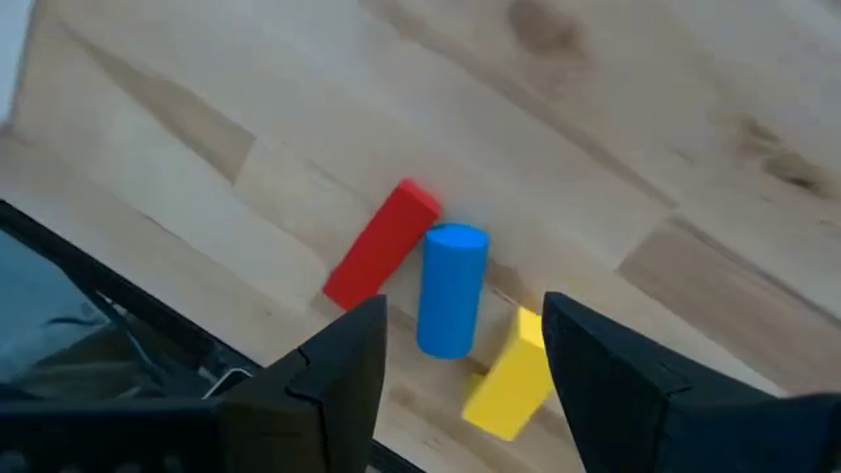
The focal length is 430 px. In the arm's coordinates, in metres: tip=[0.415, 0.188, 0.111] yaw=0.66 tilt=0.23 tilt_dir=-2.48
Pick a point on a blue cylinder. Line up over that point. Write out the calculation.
Blue cylinder: at (456, 242)
Spot straight below the gripper: (502, 199)
Error right in the image ≈ -0.017 m
Error up in the image ≈ -0.014 m
Image right, in the arm's axes = (cos(yaw), sin(yaw)) = (cos(0.66), sin(0.66)) = (0.790, 0.613)
Image up, in the arm's axes = (-sin(yaw), cos(yaw)) = (-0.613, 0.790)
Move = error right × image right + error up × image up = -0.017 × (0.790, 0.613) + (-0.014) × (-0.613, 0.790) = (-0.005, -0.021) m
Target = tip + move = (0.415, 0.188) + (-0.005, -0.021) = (0.410, 0.167) m
Distance to move = √((-0.005)² + (-0.021)²) = 0.022 m
Lined up to begin with (within 0.02 m)? 0.022 ≥ 0.02, so no
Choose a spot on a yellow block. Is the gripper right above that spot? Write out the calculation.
Yellow block: at (506, 396)
Spot straight below the gripper: (502, 199)
Error right in the image ≈ 0.010 m
Error up in the image ≈ -0.094 m
Image right, in the arm's axes = (cos(yaw), sin(yaw)) = (cos(0.66), sin(0.66)) = (0.790, 0.613)
Image up, in the arm's axes = (-sin(yaw), cos(yaw)) = (-0.613, 0.790)
Move = error right × image right + error up × image up = 0.010 × (0.790, 0.613) + (-0.094) × (-0.613, 0.790) = (0.066, -0.068) m
Target = tip + move = (0.415, 0.188) + (0.066, -0.068) = (0.481, 0.120) m
Distance to move = √(0.066² + (-0.068)²) = 0.095 m
Lined up (within 0.02 m)? 0.095 ≥ 0.02, so no
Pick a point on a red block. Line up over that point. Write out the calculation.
Red block: at (408, 214)
Spot straight below the gripper: (502, 199)
Error right in the image ≈ -0.043 m
Error up in the image ≈ -0.005 m
Image right, in the arm's axes = (cos(yaw), sin(yaw)) = (cos(0.66), sin(0.66)) = (0.790, 0.613)
Image up, in the arm's axes = (-sin(yaw), cos(yaw)) = (-0.613, 0.790)
Move = error right × image right + error up × image up = -0.043 × (0.790, 0.613) + (-0.005) × (-0.613, 0.790) = (-0.031, -0.030) m
Target = tip + move = (0.415, 0.188) + (-0.031, -0.030) = (0.384, 0.158) m
Distance to move = √((-0.031)² + (-0.030)²) = 0.043 m
Lined up to begin with (within 0.02 m)? 0.043 ≥ 0.02, so no
